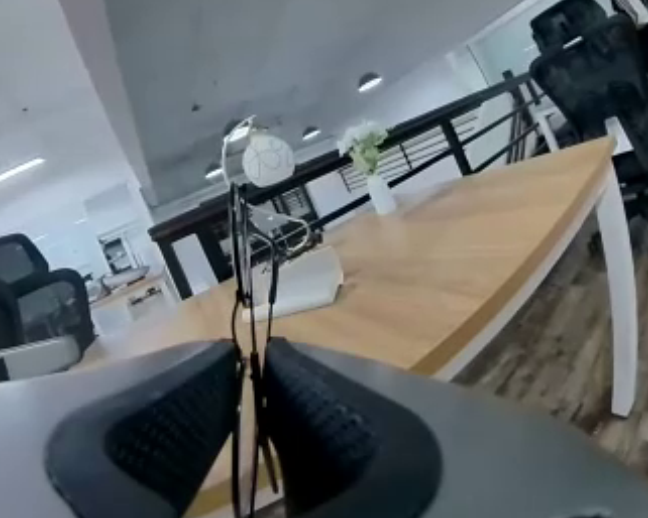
Camera-to-spot at column 49, row 101 range, in meters?

2.62 metres

Checking: how far is the spot at column 418, row 287 from the spot at column 134, row 35, in meters?

3.87 metres

In this image, which is closer: the spot at column 418, row 287 or the spot at column 134, row 35?

the spot at column 418, row 287

